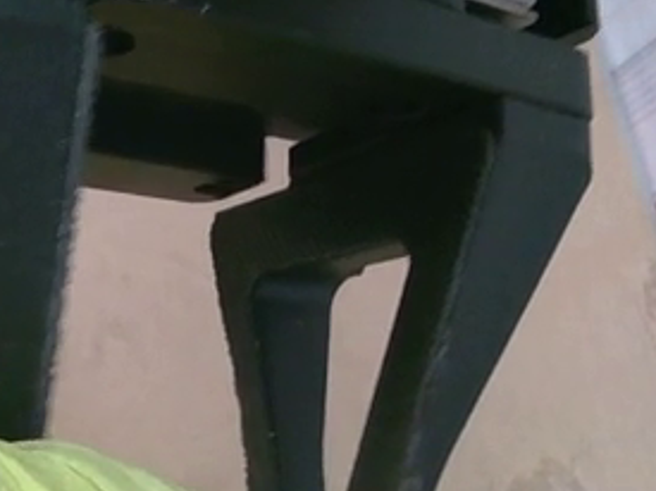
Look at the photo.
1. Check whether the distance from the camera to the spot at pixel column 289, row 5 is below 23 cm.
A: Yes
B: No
A
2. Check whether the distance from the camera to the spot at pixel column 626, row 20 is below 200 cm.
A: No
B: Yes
B
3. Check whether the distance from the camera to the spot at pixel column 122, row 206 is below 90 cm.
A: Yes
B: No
A
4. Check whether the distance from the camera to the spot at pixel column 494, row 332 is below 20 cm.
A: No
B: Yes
B
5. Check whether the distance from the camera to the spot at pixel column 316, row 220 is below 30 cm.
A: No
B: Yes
B
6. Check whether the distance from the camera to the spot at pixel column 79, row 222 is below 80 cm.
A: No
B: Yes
B
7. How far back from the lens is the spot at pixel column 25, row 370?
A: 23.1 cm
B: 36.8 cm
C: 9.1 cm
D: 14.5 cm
C
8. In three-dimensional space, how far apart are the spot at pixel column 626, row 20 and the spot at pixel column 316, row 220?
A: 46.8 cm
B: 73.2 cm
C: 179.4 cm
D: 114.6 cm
B
